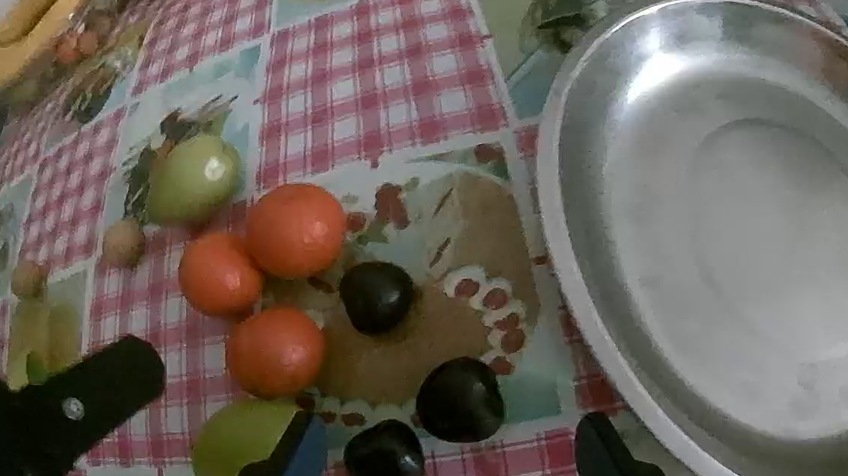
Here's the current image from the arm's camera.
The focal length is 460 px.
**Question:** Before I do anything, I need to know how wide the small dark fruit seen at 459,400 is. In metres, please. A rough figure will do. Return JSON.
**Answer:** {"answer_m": 0.03}

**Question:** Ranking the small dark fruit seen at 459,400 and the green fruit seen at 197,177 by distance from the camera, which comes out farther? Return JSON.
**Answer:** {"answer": "green fruit"}

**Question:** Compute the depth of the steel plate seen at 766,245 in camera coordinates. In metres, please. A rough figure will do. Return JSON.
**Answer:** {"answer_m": 0.15}

